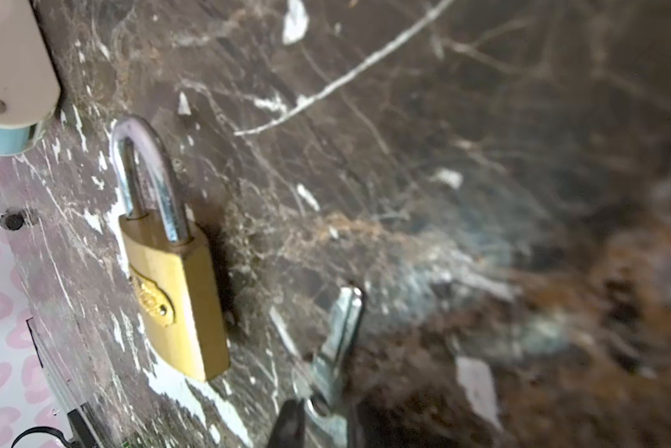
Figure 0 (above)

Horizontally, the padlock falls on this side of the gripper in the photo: left
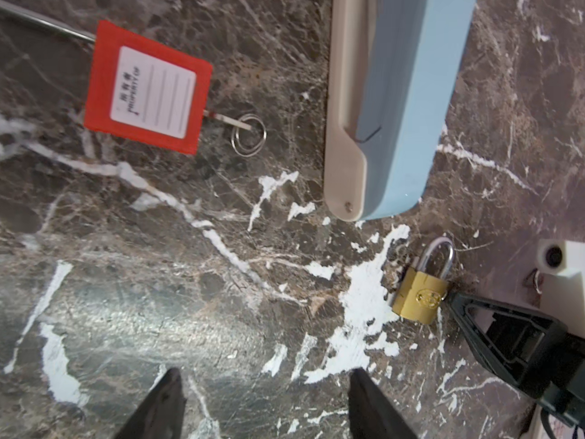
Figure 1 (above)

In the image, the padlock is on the right.
